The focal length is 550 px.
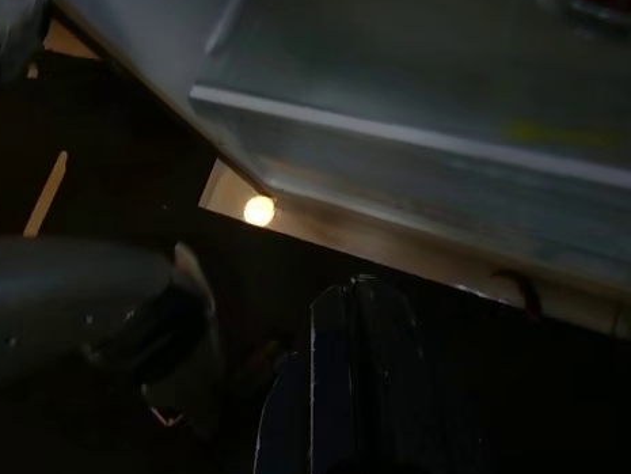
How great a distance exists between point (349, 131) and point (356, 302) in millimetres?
358

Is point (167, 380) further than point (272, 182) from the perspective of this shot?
No

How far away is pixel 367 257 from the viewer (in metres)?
0.808

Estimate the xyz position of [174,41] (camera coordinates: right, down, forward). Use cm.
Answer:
(-12.1, -16.8, 46.1)

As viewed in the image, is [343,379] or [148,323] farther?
[148,323]

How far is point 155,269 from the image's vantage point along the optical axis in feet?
1.432

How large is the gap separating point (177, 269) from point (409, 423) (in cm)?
42.2

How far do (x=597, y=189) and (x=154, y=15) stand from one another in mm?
355

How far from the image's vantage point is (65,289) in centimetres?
35.4

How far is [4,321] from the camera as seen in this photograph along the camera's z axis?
1.041 ft

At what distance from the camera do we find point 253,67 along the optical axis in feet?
1.741

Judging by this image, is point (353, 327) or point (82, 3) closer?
point (353, 327)

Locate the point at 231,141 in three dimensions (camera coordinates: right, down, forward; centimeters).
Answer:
(-9.2, -10.4, 59.5)

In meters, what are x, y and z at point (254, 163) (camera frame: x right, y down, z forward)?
(-0.077, -0.092, 0.685)

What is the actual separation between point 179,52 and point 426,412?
0.460m

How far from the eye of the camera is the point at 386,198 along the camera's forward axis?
0.604m

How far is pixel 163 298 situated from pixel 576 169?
32.2 centimetres

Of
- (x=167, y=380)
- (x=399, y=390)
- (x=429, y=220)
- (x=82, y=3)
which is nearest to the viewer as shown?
(x=399, y=390)

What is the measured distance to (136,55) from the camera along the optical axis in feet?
1.430

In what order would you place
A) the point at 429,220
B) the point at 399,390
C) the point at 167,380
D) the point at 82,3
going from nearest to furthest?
1. the point at 399,390
2. the point at 82,3
3. the point at 167,380
4. the point at 429,220

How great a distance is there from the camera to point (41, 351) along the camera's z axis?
1.148 feet

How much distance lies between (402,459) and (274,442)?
0.052ft

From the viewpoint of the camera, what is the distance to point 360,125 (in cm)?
43.1
